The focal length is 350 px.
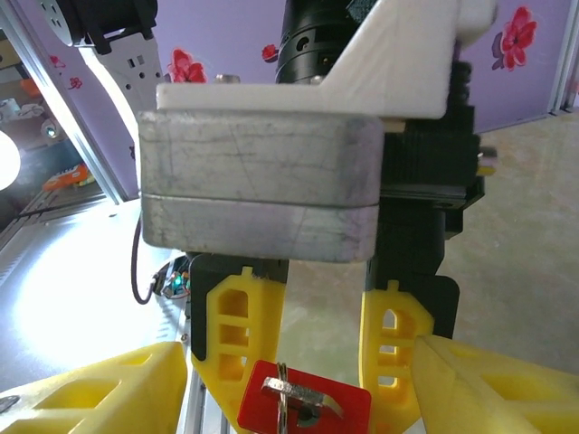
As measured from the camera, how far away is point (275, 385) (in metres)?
0.106

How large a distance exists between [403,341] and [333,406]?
0.099ft

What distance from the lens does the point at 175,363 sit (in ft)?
0.276

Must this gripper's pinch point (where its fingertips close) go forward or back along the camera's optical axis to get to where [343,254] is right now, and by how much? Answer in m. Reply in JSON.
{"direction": "back", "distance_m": 0.039}

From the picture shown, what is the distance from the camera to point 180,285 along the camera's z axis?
0.535 metres

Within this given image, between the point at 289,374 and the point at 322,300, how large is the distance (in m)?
0.358

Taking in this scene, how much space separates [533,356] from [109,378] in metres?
0.407

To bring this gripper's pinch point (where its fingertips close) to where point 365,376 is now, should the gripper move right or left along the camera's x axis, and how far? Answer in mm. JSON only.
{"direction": "right", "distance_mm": 22}

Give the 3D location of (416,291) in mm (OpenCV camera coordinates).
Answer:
(38, 23, 108)

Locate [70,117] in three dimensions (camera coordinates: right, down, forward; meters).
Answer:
(-0.444, -0.200, 0.698)

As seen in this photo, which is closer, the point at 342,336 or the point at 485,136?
the point at 342,336

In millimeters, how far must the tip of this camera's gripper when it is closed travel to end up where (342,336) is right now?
341

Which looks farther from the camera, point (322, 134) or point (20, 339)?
point (20, 339)

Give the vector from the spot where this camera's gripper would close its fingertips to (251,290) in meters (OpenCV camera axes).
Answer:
(-0.015, -0.012, 0.025)

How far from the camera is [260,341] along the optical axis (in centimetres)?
12.0

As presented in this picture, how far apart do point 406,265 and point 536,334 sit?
35.5 cm

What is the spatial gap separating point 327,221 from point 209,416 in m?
0.391

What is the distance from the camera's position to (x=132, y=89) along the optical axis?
355mm

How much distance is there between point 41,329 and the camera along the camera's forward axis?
0.536m

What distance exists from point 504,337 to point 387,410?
326mm

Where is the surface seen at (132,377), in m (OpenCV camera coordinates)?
(-0.032, 0.033, 0.071)

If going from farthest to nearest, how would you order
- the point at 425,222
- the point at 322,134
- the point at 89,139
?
the point at 89,139, the point at 425,222, the point at 322,134

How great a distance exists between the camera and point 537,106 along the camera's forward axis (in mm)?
798

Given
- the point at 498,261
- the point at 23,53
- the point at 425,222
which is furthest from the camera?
the point at 23,53

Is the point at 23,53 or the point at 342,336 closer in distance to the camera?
the point at 342,336

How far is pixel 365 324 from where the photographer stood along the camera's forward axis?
0.371 ft

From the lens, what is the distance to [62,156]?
0.949m
